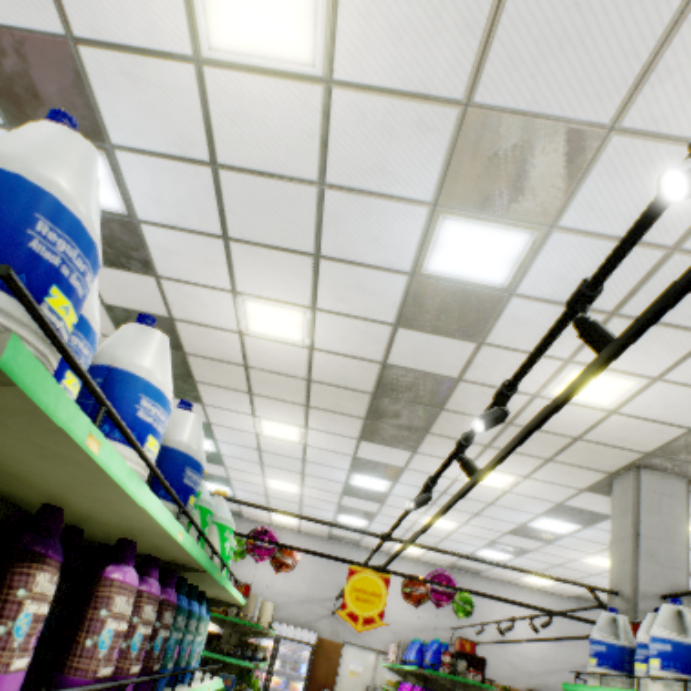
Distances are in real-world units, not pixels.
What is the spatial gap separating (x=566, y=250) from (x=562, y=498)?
244 inches

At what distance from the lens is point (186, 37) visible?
3887 mm

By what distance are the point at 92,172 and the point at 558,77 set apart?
3.31 metres

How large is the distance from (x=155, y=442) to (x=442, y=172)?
11.1ft

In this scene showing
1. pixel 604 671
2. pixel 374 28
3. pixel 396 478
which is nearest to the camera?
pixel 374 28

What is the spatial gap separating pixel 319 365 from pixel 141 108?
380 centimetres

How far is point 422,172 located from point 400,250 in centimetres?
89

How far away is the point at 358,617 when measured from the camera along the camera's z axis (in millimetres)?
7206

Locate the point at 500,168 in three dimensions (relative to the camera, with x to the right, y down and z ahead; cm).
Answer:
(104, -119, 435)

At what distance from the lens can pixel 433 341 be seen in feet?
21.1

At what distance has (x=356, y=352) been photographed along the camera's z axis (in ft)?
22.8

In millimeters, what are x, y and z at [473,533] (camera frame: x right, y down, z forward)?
(2798, 4231, 12950)

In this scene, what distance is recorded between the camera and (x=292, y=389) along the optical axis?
8.21m

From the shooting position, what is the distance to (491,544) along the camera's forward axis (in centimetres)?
1345

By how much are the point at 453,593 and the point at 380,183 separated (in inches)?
374

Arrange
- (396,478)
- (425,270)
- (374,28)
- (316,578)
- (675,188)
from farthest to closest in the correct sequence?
(316,578) > (396,478) > (425,270) > (374,28) > (675,188)

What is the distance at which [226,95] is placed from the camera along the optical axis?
4209 millimetres

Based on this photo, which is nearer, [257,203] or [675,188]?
[675,188]

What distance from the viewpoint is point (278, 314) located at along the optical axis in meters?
6.56

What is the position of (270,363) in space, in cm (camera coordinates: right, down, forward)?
(-101, 27, 766)

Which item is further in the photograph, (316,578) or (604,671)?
(316,578)

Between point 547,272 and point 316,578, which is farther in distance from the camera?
point 316,578

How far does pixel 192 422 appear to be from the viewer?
241 centimetres
